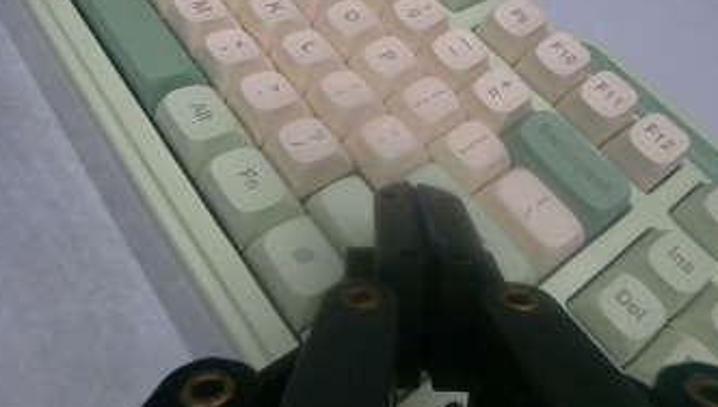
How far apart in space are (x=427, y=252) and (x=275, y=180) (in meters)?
0.047

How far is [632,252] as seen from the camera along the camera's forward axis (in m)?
0.118

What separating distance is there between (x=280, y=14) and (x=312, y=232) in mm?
74

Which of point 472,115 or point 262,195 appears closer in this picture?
point 262,195

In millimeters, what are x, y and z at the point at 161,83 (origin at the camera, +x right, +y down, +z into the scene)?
(-52, -31, 124)

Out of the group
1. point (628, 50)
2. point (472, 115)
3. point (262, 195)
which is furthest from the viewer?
point (628, 50)

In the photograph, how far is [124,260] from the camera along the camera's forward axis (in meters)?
0.126

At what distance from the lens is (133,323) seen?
0.118m

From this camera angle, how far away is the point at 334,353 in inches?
2.38

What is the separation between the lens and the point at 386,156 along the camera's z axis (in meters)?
0.121

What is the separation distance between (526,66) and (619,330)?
0.083 meters

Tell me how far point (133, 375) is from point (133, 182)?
0.047m

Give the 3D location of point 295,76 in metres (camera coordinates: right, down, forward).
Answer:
(-0.018, -0.036, 0.134)

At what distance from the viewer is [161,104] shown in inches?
4.79

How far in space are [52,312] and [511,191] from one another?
11.8cm

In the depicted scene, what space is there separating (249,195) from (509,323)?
6.7 centimetres

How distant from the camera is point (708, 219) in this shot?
12.1 centimetres

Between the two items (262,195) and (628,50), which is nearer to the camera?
(262,195)

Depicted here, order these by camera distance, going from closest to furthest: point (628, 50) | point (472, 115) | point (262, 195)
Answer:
point (262, 195), point (472, 115), point (628, 50)

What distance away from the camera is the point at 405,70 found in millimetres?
137

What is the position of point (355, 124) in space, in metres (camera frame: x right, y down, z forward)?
(-0.001, -0.021, 0.127)

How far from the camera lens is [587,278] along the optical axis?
0.381 feet
